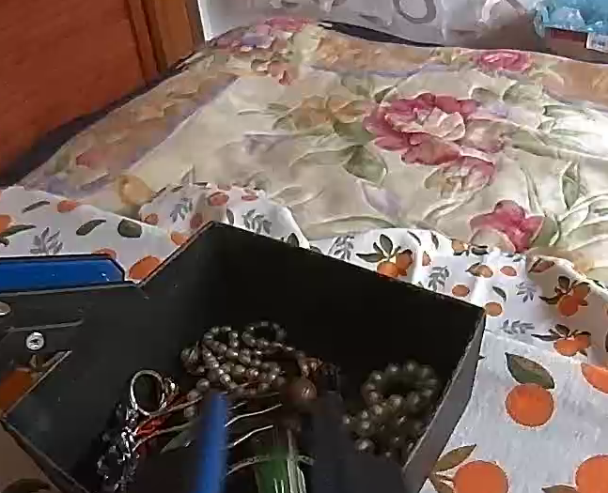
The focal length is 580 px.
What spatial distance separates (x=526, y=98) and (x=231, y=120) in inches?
22.88

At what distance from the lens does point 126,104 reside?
3.570 ft

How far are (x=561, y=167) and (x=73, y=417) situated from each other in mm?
858

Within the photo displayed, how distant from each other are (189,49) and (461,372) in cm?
220.4

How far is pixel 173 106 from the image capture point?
1.068 m

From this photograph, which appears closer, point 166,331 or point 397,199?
point 166,331

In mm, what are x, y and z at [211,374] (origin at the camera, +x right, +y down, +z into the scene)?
(-39, 55, 243)

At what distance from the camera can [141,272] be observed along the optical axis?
319 millimetres

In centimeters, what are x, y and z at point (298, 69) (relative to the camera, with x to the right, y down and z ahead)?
(-1.0, -39.3, 124.1)

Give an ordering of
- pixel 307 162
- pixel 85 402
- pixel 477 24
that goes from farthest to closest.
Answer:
pixel 477 24
pixel 307 162
pixel 85 402

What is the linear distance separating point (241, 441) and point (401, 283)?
0.084m

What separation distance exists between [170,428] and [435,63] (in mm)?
1156

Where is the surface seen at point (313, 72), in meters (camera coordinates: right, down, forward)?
(0.023, -0.381, 1.234)

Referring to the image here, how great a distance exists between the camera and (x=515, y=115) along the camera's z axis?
1018 millimetres

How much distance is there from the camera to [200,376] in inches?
9.78

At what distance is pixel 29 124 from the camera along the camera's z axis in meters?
1.028

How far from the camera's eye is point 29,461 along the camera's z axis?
22.8cm

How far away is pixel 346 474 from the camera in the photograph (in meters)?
0.091

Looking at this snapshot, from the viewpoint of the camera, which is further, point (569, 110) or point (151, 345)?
point (569, 110)

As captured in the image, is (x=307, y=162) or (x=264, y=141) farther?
(x=264, y=141)

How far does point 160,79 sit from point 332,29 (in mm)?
439

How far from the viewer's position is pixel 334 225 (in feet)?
2.594

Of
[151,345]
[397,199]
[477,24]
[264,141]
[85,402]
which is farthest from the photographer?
[477,24]
